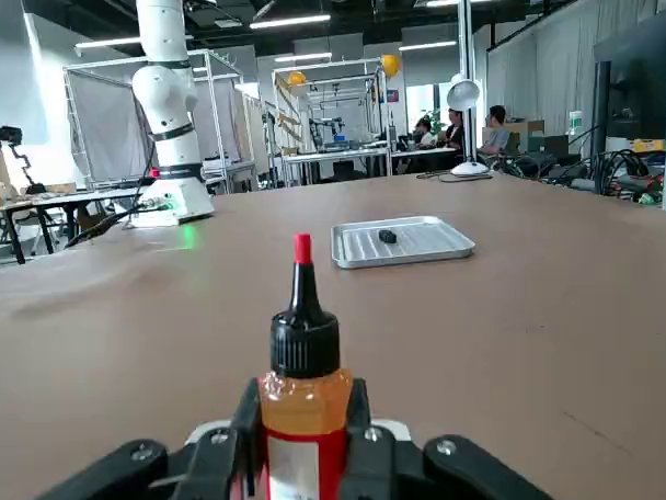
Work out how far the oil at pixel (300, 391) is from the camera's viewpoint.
124mm.
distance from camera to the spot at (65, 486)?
93mm.
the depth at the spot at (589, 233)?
626mm.
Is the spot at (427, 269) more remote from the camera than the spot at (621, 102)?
Nope.
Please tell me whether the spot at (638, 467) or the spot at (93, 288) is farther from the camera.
The spot at (93, 288).
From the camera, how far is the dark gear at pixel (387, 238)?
681mm.
